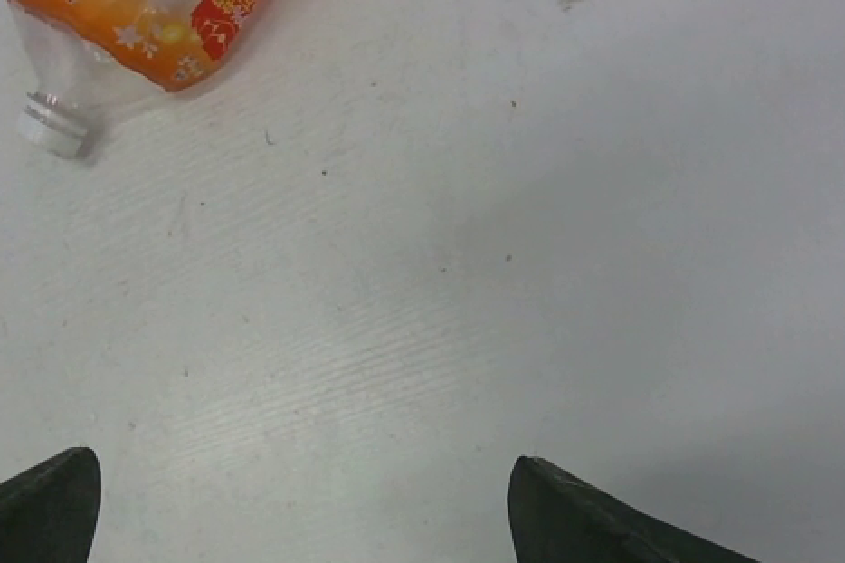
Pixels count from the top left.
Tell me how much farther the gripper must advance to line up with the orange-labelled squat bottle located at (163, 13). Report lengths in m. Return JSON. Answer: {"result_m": 0.227}
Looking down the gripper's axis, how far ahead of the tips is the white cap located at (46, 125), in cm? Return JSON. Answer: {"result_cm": 22.2}
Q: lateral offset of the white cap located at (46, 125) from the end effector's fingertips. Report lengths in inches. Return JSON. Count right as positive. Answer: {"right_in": -4.9}
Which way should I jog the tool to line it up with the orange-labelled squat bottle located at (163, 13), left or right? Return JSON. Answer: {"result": "left"}
